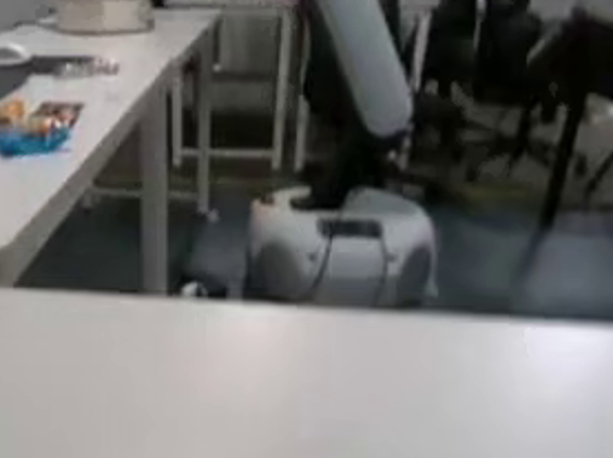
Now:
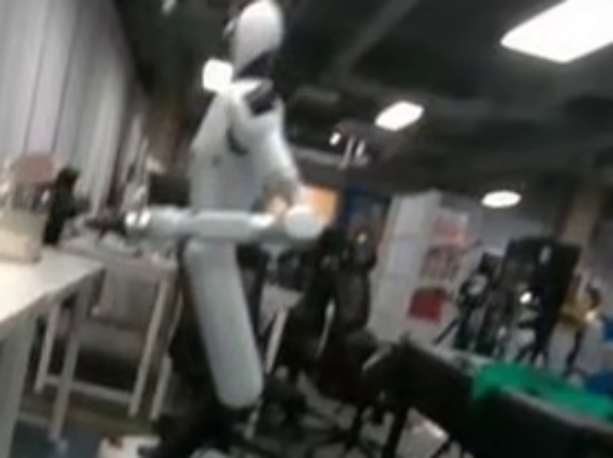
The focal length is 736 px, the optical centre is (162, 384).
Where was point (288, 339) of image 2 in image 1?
[435, 46]
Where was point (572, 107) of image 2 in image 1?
out of view
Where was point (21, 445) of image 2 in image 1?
[175, 223]
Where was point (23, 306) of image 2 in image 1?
[153, 78]
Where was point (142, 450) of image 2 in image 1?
[295, 201]
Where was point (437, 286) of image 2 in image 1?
out of view
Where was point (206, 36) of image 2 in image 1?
out of view
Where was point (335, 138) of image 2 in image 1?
out of view
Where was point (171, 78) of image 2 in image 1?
out of view
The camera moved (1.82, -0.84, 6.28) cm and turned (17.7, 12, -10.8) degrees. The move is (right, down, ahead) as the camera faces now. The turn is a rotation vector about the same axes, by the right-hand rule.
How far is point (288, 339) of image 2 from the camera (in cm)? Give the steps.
In image 1: (435, 46)
Lens distortion: small
With the camera's turn undone = (435, 46) rotated by (-17.7, -12, 10.8) degrees = (287, 339)
Disparity in x = 287 − 288 = -1 px, too small to triangulate
Depth ≈ 375.2 cm
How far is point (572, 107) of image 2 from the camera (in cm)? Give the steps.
In image 1: out of view, so can't triangulate
Depth ≈ 660.1 cm
